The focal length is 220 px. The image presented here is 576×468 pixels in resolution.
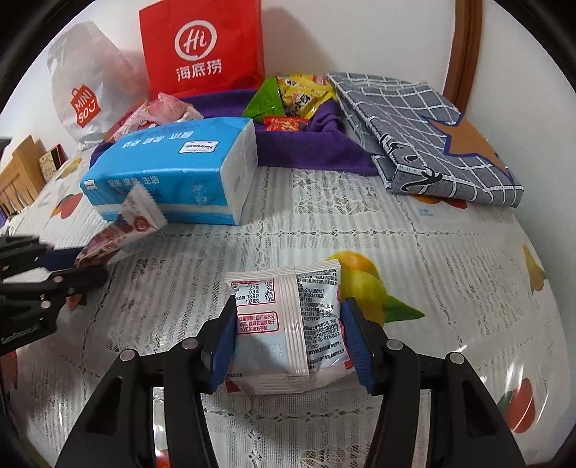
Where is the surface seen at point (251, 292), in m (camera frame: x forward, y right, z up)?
(0.108, -0.020, -0.023)

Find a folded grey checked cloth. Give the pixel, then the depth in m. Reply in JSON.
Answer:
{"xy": [425, 133], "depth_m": 0.258}

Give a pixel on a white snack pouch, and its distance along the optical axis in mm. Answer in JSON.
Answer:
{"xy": [288, 324], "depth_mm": 97}

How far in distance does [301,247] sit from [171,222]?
0.355 feet

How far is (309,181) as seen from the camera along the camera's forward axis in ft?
0.657

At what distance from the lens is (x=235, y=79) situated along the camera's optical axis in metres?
0.304

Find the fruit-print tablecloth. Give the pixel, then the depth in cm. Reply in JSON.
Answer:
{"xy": [432, 252], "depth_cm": 15.2}

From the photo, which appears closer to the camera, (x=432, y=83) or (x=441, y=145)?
(x=441, y=145)

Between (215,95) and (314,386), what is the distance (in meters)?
0.435

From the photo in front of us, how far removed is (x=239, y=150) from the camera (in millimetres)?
146

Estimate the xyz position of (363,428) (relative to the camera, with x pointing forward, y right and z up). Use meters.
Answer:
(0.081, 0.036, -0.095)

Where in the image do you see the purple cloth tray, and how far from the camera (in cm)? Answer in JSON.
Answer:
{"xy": [306, 154], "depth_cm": 20.2}

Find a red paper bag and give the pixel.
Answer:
[202, 47]

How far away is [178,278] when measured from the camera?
0.440 ft

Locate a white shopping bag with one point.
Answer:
(86,90)

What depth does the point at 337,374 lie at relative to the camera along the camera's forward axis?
0.296 ft

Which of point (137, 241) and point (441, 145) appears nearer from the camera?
point (137, 241)

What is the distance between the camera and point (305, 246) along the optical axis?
15.4cm

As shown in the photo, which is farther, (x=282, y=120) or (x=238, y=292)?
(x=282, y=120)

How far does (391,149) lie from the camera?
177 millimetres

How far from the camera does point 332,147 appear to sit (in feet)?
0.642

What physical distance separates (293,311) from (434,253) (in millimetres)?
126

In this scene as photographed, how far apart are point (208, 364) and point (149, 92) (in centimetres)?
53.3
